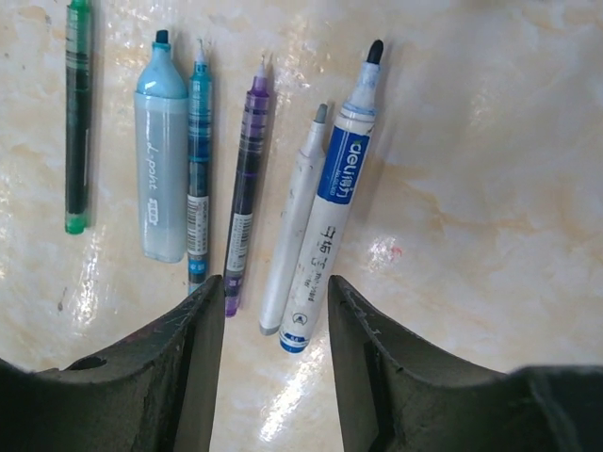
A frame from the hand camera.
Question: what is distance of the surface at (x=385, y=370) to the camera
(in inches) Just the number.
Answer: 3

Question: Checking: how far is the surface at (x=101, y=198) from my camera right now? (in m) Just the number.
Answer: 0.21

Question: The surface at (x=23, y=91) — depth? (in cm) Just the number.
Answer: 20

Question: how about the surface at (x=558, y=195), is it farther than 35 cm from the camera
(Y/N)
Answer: N.

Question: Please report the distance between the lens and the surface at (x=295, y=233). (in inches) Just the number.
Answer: 7

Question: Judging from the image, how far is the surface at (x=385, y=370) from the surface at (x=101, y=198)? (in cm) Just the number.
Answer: 19

